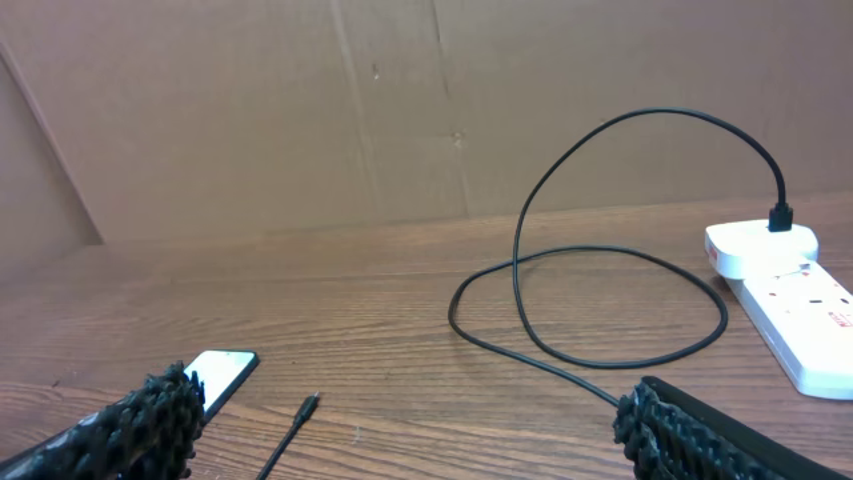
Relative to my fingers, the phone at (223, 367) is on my left.
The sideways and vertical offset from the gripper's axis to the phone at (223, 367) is 20 cm to the left and 22 cm down.
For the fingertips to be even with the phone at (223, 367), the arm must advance 26 cm.
